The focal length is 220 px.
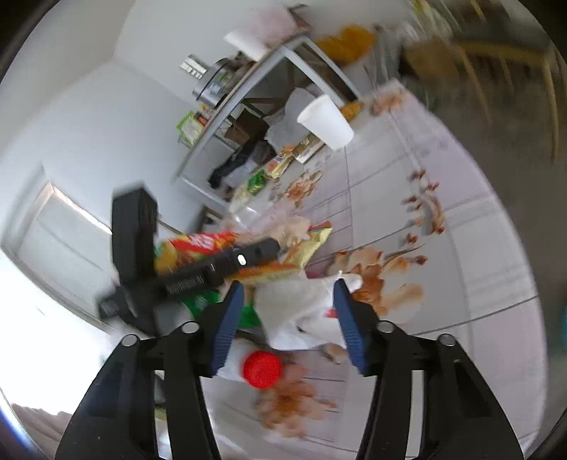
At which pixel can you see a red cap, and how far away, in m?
[262,368], 0.191 m

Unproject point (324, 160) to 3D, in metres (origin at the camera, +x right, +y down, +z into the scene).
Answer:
(0.070, -0.141, 0.400)

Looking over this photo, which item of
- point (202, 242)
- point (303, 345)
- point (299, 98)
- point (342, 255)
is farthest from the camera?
point (299, 98)

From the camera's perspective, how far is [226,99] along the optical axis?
781mm

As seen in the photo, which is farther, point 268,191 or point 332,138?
point 268,191

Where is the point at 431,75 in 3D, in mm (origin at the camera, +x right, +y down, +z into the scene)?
(849, -931, 807)

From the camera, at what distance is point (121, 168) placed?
153.7 cm

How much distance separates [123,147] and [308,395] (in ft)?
7.800

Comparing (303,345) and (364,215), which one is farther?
(364,215)

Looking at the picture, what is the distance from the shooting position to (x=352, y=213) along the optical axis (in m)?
0.269

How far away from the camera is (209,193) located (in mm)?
1532

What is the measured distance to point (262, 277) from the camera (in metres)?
0.182

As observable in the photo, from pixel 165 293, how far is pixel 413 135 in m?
0.346

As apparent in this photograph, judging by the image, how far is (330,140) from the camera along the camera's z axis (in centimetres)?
36.4

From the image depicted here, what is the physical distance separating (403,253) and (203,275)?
6.97 inches

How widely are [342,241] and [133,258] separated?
22.3cm

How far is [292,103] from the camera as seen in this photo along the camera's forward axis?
1.291 meters

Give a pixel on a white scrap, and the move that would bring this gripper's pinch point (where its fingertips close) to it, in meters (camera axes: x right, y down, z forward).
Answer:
[297, 311], offset (0.007, 0.031, 0.050)

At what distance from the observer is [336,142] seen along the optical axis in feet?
1.198
